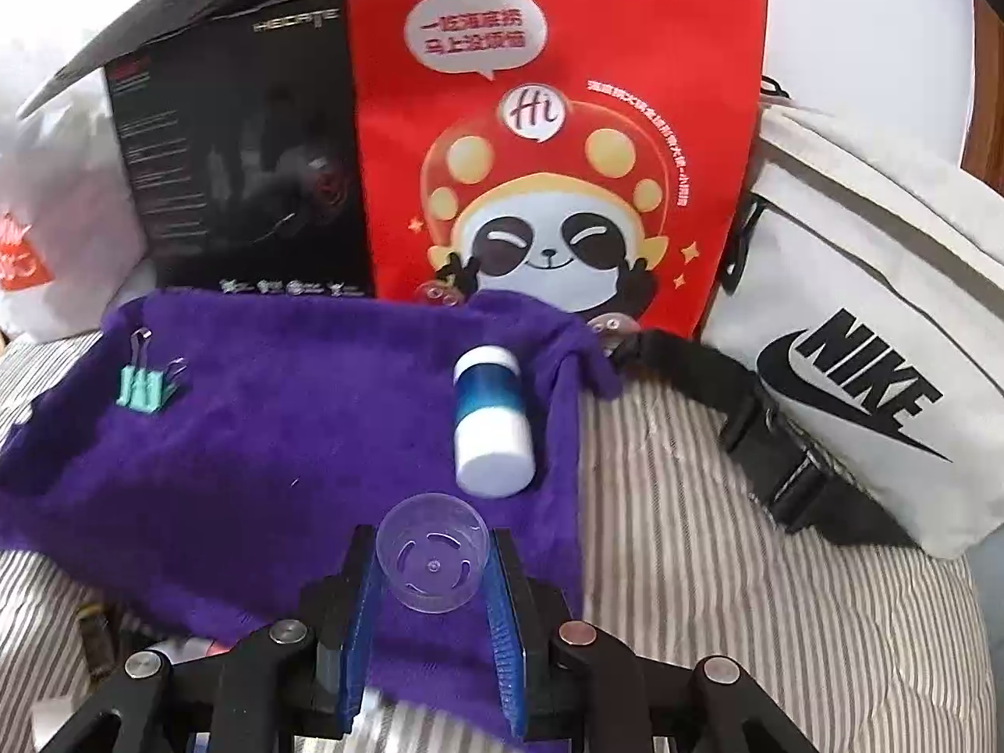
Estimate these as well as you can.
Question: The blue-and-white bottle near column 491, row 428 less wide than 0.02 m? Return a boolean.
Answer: False

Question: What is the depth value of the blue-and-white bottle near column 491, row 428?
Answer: Roughly 216 mm from the viewpoint.

